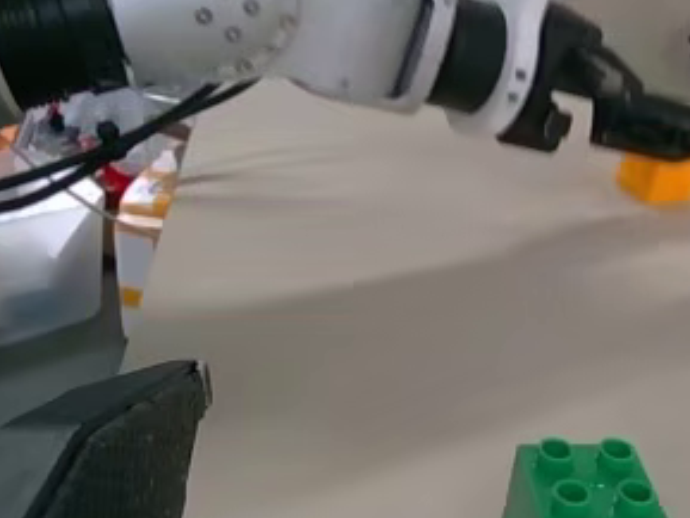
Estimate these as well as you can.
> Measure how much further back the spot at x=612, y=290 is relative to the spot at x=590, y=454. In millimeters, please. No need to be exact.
165 millimeters
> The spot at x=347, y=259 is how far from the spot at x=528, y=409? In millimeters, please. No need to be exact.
120 millimeters
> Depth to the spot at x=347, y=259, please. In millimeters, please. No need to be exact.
405 millimeters
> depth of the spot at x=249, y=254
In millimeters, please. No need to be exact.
400 millimeters
